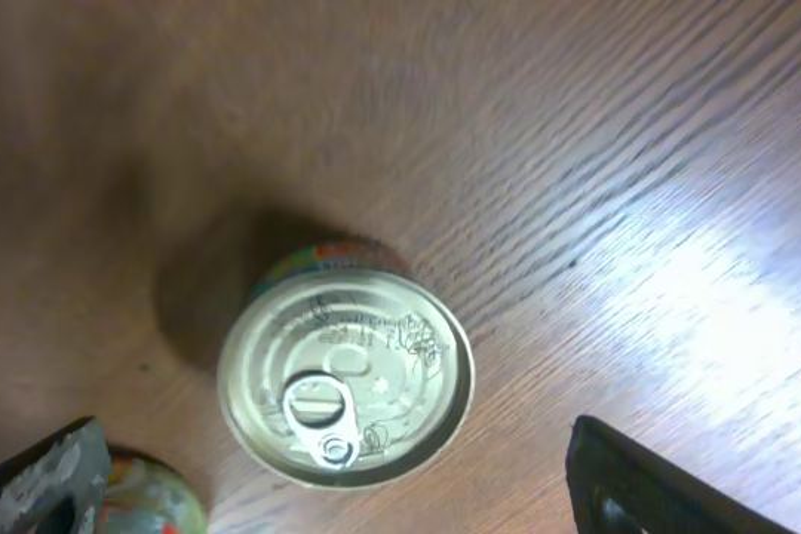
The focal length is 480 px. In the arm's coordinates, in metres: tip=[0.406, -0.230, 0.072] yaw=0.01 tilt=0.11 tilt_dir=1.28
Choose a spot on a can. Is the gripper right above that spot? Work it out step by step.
Can: pixel (346, 378)
Where the gripper would land: (336, 332)
Gap right in the picture ≈ 0.003 m
Gap up in the picture ≈ -0.014 m
Picture right, in the arm's axes = (cos(yaw), sin(yaw)) = (cos(0.01), sin(0.01)) = (1.000, 0.010)
Picture up, in the arm's axes = (-sin(yaw), cos(yaw)) = (-0.010, 1.000)
Move = gap right · picture right + gap up · picture up = 0.003 · (1.000, 0.010) + (-0.014) · (-0.010, 1.000) = (0.003, -0.014) m
New position = tip + move = (0.406, -0.230) + (0.003, -0.014) = (0.409, -0.244) m
Distance to move = √(0.003² + (-0.014)²) = 0.014 m
Lined up (within 0.02 m)? 0.014 < 0.02, so yes
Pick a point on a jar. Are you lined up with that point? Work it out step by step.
Jar: pixel (153, 505)
Where the gripper would land: (336, 332)
Gap right in the picture ≈ -0.067 m
Gap up in the picture ≈ -0.075 m
Picture right, in the arm's axes = (cos(yaw), sin(yaw)) = (cos(0.01), sin(0.01)) = (1.000, 0.010)
Picture up, in the arm's axes = (-sin(yaw), cos(yaw)) = (-0.010, 1.000)
Move = gap right · picture right + gap up · picture up = -0.067 · (1.000, 0.010) + (-0.075) · (-0.010, 1.000) = (-0.066, -0.076) m
New position = tip + move = (0.406, -0.230) + (-0.066, -0.076) = (0.340, -0.306) m
Distance to move = √((-0.066)² + (-0.076)²) = 0.101 m
Lined up (within 0.02 m)? 0.101 ≥ 0.02, so no
